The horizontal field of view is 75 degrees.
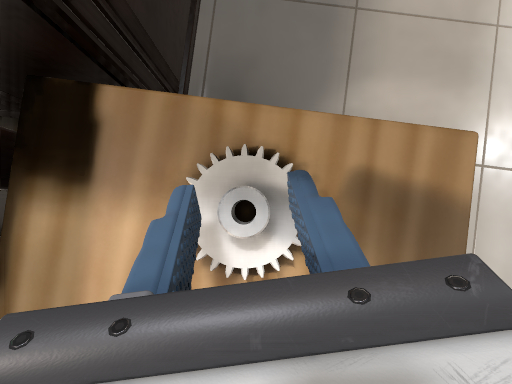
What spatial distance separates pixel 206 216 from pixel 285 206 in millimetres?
45

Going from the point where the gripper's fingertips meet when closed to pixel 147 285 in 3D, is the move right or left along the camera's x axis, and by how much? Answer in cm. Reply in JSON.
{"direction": "left", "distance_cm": 2.6}

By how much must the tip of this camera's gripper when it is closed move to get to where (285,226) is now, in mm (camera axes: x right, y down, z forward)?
(23, 18, 24)

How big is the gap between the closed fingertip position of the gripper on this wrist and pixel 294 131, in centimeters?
6.0

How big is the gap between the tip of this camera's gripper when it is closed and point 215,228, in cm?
3.5

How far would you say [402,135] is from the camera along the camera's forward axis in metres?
0.200

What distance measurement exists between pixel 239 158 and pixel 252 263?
6.0cm

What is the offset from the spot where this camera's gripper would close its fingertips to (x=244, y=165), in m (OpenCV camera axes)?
(0.000, -0.017, 0.026)

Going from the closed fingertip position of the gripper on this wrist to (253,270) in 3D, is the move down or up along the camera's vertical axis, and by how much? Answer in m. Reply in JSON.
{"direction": "down", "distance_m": 0.045}

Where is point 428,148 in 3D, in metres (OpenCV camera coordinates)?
(0.104, -0.026, 0.199)

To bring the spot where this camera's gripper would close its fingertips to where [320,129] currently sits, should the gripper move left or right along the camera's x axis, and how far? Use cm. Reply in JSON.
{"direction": "right", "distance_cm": 4.5}

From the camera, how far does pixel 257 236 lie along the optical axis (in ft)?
0.617

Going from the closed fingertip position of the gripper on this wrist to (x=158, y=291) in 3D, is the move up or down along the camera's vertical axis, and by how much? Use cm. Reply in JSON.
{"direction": "down", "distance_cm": 2.7}

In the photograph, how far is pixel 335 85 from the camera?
969 mm

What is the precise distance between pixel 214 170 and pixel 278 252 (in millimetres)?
59

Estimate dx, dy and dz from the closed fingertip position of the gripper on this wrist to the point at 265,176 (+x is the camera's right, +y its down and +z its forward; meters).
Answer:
(0.012, -0.011, 0.026)

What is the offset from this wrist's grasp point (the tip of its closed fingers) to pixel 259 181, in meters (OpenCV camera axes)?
(0.008, -0.008, 0.025)

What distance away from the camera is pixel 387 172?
7.83 inches

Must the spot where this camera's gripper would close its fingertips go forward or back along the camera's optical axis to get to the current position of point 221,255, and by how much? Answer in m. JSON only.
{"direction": "forward", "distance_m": 0.024}

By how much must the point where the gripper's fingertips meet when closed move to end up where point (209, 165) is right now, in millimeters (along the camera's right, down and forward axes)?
(-22, -18, 36)
